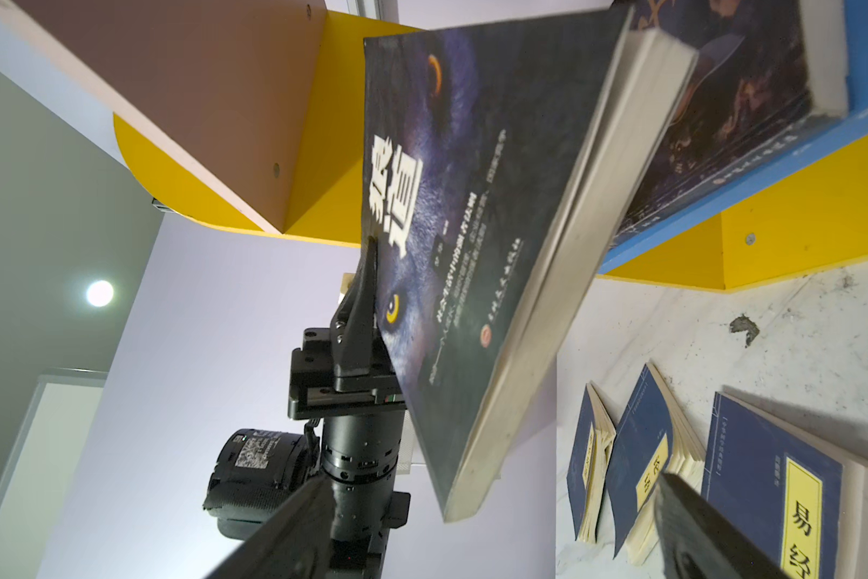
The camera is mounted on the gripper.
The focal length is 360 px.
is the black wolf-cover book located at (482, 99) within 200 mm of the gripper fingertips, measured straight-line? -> yes
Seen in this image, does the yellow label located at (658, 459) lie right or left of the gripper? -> right
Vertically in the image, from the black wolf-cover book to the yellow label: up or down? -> down
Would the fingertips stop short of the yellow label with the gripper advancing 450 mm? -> no
